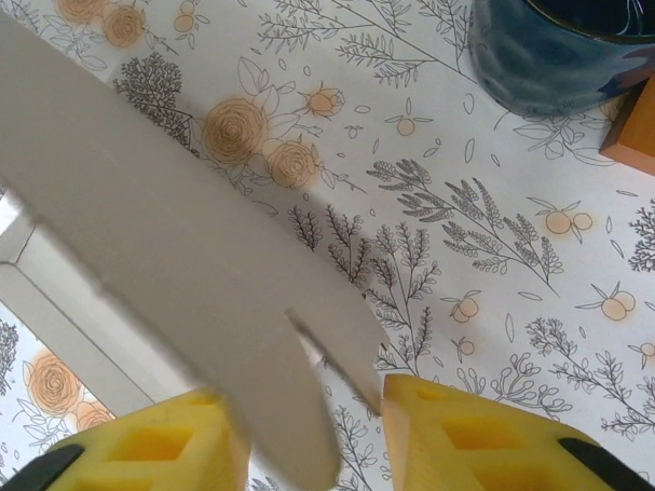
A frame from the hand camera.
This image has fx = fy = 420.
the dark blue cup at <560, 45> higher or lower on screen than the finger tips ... higher
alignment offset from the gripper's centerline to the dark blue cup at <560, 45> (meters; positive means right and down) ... [0.082, -0.070]
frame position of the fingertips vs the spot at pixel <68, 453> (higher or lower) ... higher
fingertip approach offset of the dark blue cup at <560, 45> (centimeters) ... 8.2
